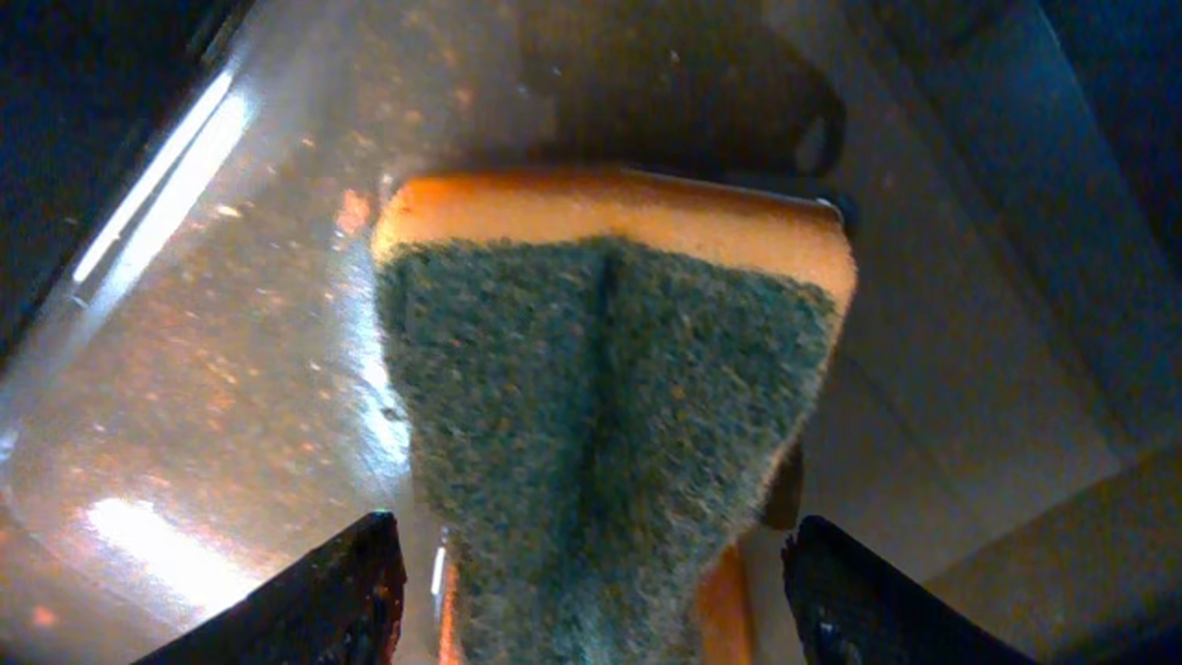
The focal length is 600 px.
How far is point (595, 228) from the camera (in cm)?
6.4
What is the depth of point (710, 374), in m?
0.067
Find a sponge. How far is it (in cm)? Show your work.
Position in the image: (614, 303)
Edge pixels: (410, 417), (802, 417)
Span in the image = 802 - 410 = 392 px
Physical span ~ 4.7 cm
Distance from the camera = focal length * physical span / span in the image = 600 * 4.7 / 392 = 7.2 cm
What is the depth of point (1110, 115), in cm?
7.6
